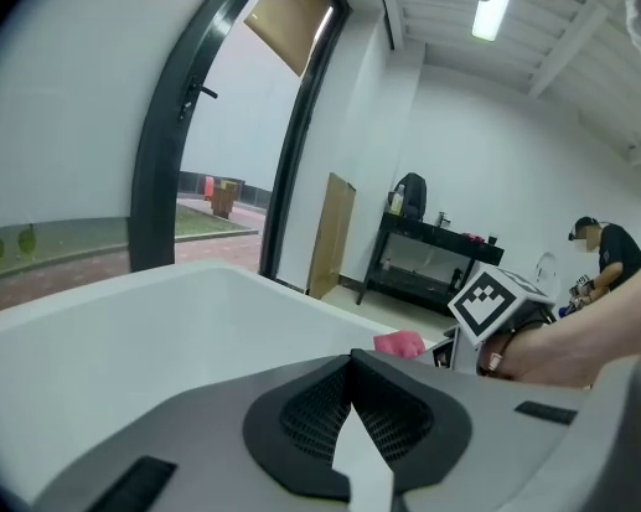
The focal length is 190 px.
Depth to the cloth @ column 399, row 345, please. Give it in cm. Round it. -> I'd say 24 centimetres.
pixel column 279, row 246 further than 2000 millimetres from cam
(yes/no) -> no
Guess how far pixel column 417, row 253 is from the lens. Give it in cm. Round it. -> Around 156 centimetres.
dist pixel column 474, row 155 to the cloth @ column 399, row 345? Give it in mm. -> Somewhere around 2022 millimetres.
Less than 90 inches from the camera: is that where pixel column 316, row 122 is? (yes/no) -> yes
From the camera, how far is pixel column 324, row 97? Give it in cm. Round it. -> Somewhere near 110 centimetres.
